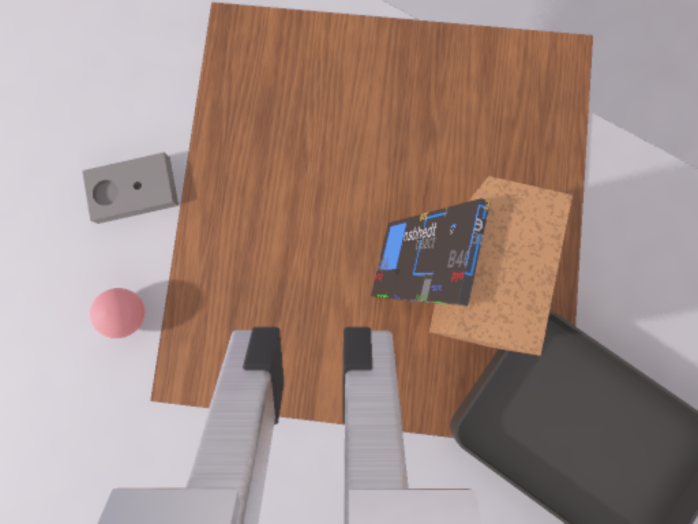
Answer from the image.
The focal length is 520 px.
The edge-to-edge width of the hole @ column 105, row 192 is 22 mm.
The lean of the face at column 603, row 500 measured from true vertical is 90°.
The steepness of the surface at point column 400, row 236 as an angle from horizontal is 69°.
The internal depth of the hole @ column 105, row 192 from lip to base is 6 mm.
